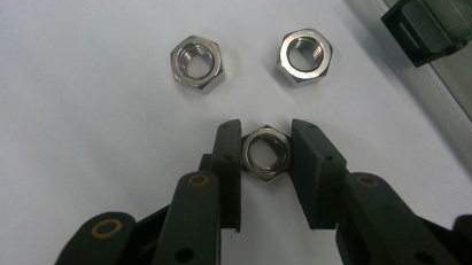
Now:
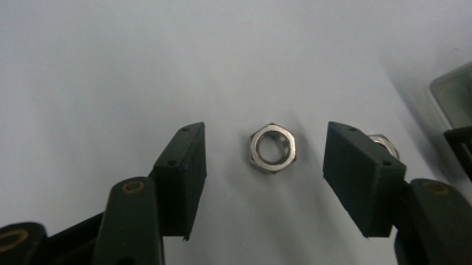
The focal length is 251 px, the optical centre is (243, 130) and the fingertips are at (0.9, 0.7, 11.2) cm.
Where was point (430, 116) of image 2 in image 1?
[368, 5]
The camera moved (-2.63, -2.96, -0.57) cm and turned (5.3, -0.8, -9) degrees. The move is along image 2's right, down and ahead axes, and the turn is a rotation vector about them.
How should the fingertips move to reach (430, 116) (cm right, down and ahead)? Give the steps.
In image 1: (368, 5)
Lens distortion: small
With the camera's turn undone = (368, 5) rotated by (-5.3, 0.8, 9) degrees = (383, 52)
Shift in y = 52 - 116 = -64 px
Pixels from centre = 52 - 130 = -78 px
Depth = (focal length × move down - pixels from centre × move ahead) / shift = (251 × (-2.96) - (-78) × (-0.57)) / (-64) = (-742.96 - 44.46) / (-64) = -787.42 / (-64) = 12.3 cm
Right of the camera = (x - centre x) × depth / focal length = (430 - 243) × 12.3 / 251 = 9.2 cm
Down from the camera = (y - centre y) × depth / focal length = (116 - 130) × 12.3 / 251 = -0.7 cm
From the fingertips = (right, down, depth) - fingertips = (9.2, -0.7, 12.3) - (0.9, 0.7, 11.2) = (8.3, -1.4, 1.1) cm
Is that point where the fingertips would close? no
